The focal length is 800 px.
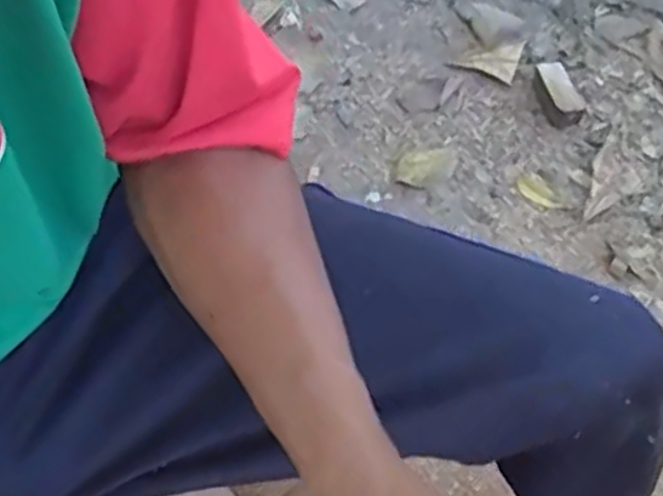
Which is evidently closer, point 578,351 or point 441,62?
point 578,351

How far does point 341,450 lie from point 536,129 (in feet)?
3.063

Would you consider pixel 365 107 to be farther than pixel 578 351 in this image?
Yes

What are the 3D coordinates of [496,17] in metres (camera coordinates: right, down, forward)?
(0.262, -0.366, 1.262)

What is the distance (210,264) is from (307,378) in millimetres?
77

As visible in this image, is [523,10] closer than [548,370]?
No

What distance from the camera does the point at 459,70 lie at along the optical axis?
1.209 metres

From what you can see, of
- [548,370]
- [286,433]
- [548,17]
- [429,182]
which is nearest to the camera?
[286,433]

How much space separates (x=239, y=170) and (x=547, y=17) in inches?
39.88

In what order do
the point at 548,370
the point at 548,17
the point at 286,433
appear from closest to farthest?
1. the point at 286,433
2. the point at 548,370
3. the point at 548,17

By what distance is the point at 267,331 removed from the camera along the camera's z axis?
352mm

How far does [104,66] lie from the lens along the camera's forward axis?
0.319 metres

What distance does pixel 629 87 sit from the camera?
1197mm

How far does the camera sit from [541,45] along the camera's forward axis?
1.238m

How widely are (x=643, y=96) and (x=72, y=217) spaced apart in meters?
1.002

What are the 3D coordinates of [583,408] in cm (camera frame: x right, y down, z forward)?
(14.9, 9.4, 46.9)

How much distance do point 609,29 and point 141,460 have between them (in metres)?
1.058

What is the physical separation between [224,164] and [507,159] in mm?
810

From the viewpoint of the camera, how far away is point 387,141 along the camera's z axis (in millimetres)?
1157

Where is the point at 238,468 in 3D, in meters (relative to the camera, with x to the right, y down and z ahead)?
(-0.058, 0.136, 0.495)

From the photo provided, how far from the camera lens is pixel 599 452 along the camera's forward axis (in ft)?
1.680

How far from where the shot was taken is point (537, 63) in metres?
1.194

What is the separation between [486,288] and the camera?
0.487 meters
